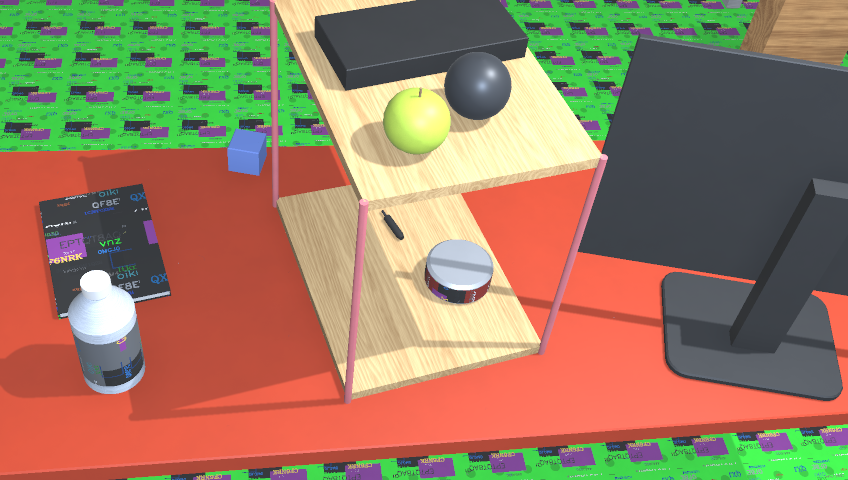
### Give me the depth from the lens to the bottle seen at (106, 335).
1.03m

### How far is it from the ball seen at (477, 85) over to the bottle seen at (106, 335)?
0.47m

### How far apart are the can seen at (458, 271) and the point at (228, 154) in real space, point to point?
0.37m

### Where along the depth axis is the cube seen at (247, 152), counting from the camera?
1.33m

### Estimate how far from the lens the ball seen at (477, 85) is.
0.94m

